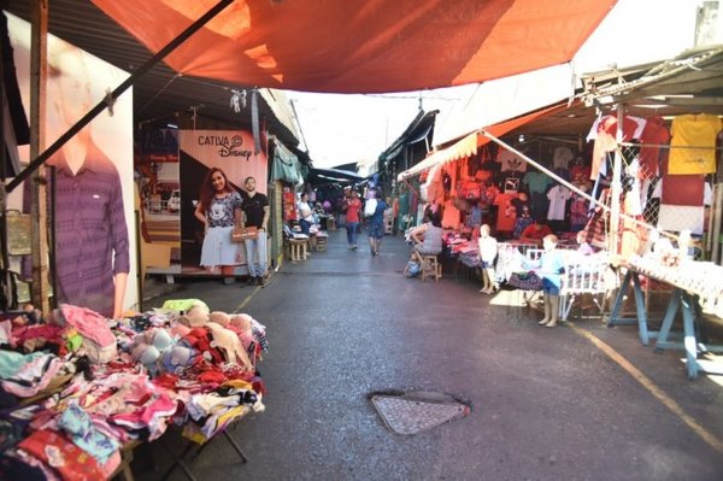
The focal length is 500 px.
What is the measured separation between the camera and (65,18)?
15.4 feet

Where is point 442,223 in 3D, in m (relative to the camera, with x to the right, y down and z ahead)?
(2.12, -0.44, 13.09)

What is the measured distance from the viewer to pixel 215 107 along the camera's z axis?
9578 mm

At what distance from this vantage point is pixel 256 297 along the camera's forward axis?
31.0ft

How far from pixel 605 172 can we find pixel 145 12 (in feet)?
24.8

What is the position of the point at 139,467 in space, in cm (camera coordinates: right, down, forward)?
(-155, 158, 350)

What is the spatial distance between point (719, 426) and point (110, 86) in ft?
21.8

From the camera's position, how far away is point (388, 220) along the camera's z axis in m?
26.8

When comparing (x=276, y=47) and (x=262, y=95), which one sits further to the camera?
(x=262, y=95)

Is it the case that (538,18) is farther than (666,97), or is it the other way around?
(666,97)

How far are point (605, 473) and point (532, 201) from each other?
9042mm

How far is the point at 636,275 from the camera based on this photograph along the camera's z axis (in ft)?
22.7

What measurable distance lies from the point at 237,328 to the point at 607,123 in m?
6.03

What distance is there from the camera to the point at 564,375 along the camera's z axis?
17.7 feet

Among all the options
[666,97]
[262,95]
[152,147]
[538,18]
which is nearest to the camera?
[538,18]

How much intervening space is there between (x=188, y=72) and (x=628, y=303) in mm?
7285

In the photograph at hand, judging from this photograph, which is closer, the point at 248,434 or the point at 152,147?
the point at 248,434

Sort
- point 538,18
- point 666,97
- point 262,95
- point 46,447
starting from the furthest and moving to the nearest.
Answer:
point 262,95
point 666,97
point 538,18
point 46,447

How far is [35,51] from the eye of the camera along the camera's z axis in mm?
3250

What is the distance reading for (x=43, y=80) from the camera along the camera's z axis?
3.32 metres

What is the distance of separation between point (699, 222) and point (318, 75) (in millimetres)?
6715

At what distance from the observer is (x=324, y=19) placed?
337 centimetres

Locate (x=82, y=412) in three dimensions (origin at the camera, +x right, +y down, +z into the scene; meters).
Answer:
(-1.42, 0.87, 2.54)
